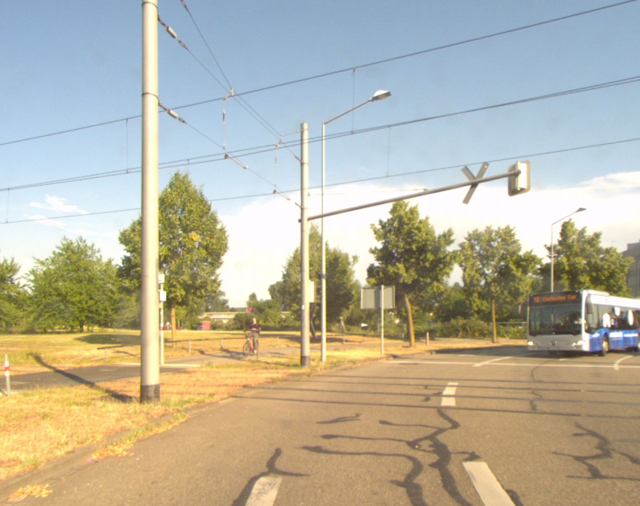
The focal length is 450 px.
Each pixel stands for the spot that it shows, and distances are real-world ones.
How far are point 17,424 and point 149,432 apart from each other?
7.72 ft

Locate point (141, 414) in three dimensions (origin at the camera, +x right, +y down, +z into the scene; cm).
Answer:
(-299, 267, 713)

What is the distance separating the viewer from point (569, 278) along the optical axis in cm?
4047

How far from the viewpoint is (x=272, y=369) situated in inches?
629

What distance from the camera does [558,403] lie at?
29.7 feet

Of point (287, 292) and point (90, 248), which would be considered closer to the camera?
point (287, 292)

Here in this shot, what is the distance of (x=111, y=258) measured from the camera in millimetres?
49106

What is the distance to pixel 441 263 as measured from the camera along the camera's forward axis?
2616 centimetres

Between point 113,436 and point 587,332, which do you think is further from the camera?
point 587,332

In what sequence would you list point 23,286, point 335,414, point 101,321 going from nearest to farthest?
point 335,414 < point 23,286 < point 101,321

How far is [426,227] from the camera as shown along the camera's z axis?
28.4m

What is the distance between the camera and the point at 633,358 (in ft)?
67.0

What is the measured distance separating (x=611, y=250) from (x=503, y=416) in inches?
1424

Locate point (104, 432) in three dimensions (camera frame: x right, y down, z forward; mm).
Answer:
(-3117, 2563, 6107)

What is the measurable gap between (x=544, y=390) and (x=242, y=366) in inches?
418

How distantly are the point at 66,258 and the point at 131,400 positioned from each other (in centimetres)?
4482

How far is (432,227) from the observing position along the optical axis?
27.6 m

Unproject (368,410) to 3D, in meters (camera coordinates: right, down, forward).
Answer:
(0.93, 3.05, 8.40)

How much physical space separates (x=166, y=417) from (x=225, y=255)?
17773 mm

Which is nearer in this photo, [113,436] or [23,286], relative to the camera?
[113,436]

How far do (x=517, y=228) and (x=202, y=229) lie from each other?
22.9 metres

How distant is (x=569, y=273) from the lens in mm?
39865

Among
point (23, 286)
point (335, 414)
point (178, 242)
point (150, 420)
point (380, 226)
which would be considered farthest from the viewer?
point (23, 286)
